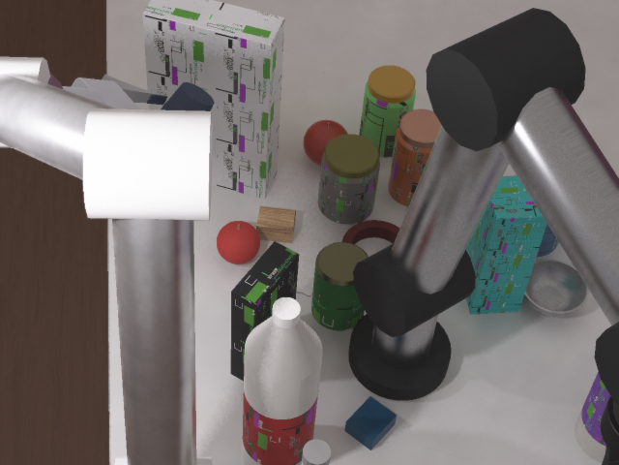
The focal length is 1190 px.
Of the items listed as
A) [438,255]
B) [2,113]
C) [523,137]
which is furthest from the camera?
[438,255]

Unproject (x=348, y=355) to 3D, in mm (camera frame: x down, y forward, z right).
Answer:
(165, 1607, 53)

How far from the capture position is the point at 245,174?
1.756m

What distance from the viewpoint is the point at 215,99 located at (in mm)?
1657

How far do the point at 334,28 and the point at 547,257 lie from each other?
57.8cm

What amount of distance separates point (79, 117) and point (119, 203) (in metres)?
0.120

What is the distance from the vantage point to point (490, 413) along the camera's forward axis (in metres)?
1.568

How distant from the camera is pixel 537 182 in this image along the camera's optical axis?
110.8cm

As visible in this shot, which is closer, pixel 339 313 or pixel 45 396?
pixel 339 313

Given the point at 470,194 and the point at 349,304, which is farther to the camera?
the point at 349,304

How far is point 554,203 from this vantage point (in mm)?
1101

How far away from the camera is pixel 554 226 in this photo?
111.3 cm

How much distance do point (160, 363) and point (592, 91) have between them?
3.568 ft

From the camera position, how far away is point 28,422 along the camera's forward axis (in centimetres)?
246.4

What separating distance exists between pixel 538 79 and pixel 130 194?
0.391 metres

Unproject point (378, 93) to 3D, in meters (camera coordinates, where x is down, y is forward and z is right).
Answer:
(-0.205, 1.757, 0.102)

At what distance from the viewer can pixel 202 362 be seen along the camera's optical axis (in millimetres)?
1593
